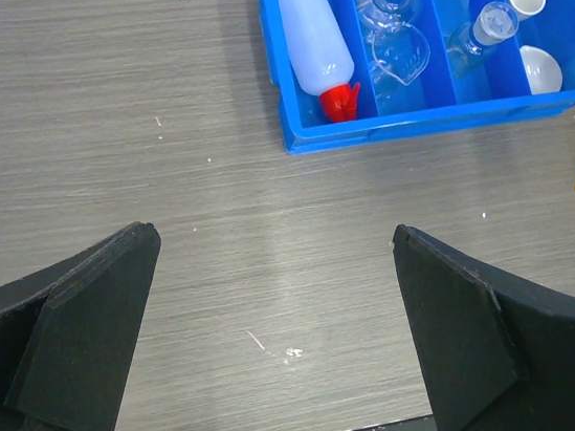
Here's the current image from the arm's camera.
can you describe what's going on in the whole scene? a blue divided tray sits at the top of a greyish wood-grain surface, holding a white bottle with a red cap plus some clear and white items. two dark gripper fingers poke in from the lower left and right, and the surface between them is empty apart from a few pale marks.
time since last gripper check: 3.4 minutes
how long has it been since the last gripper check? it's been 3.4 minutes since the last gripper check.
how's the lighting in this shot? fairly bright and even
Give me the fingertip distance to the red-capped squeeze bottle seen at (313, 44). Measure in centimeters. Leave out the unit. 29.8
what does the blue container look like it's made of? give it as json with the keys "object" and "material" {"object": "blue container", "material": "plastic"}
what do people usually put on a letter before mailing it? a postage stamp
